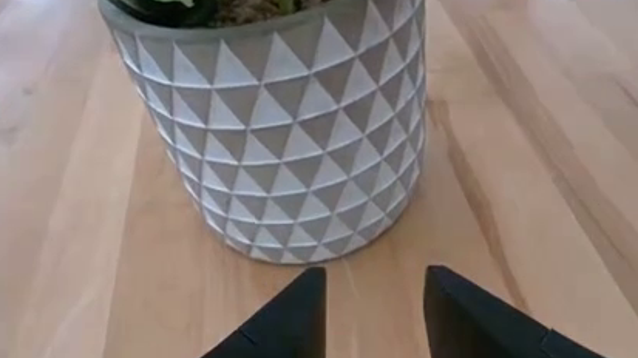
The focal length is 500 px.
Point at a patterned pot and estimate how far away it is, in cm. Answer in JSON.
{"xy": [286, 96], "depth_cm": 17.1}
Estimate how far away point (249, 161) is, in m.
0.193
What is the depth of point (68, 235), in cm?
27.9
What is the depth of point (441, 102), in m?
0.315
